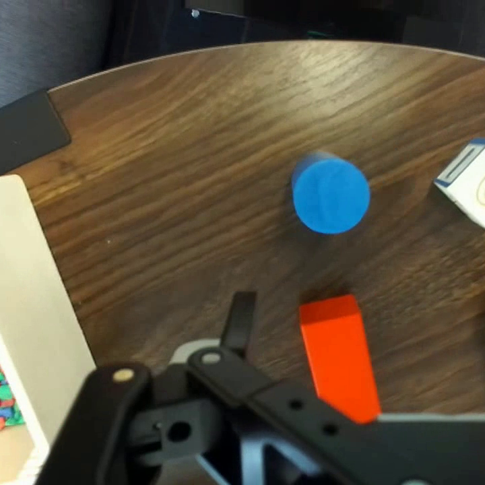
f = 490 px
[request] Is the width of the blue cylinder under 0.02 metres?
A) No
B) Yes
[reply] A) No
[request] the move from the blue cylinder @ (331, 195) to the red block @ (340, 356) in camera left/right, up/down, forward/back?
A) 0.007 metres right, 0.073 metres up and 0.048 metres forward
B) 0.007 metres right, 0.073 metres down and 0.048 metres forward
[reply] B) 0.007 metres right, 0.073 metres down and 0.048 metres forward
